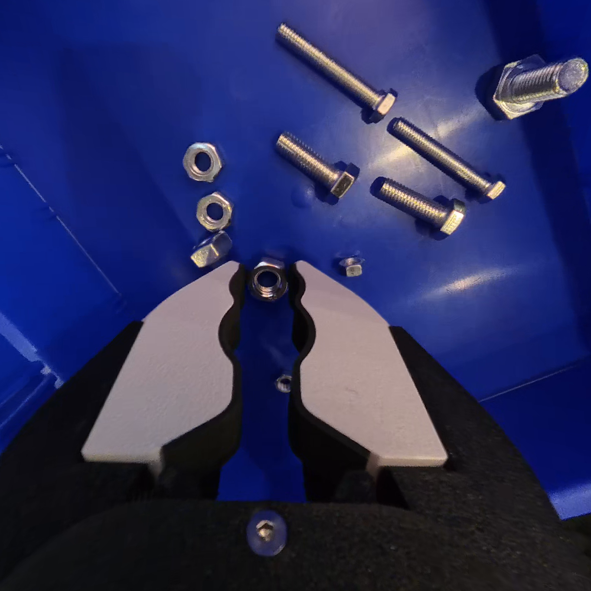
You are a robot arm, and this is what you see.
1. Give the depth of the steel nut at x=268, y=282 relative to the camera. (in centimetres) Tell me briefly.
14.3 cm.
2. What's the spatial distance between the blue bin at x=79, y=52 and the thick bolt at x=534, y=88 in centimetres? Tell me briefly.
Straight line: 14.8 cm.
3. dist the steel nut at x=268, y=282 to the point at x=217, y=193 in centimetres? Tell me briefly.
Just about 4.1 cm.
